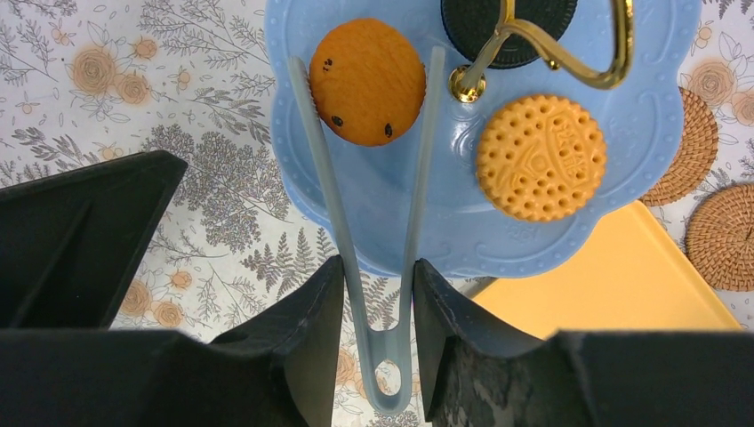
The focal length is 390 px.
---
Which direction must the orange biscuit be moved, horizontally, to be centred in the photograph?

Left

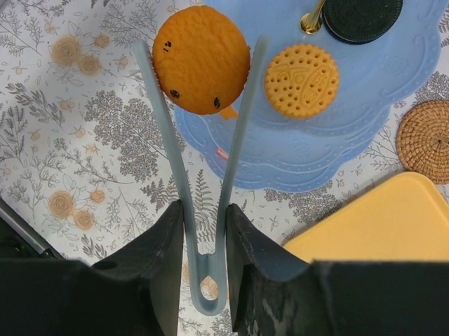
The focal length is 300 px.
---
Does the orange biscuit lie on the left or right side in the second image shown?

Right

